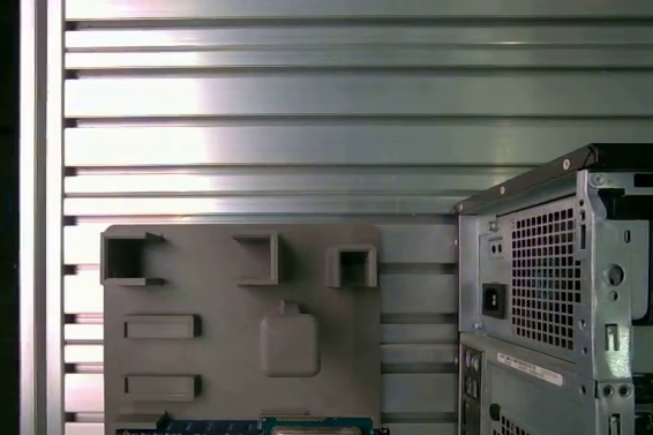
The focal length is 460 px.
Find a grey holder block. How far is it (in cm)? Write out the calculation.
Position in the image: (353, 262)
Edges: (327, 266), (376, 266)
Size in pixels = 376 - 327 = 49 px
Real size ≈ 3.5 cm
Depth = focal length · real size / size in pixels = 460 · 3.5 / 49 = 32.9 cm
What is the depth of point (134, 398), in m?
0.349
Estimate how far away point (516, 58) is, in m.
0.366
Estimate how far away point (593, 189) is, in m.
0.198
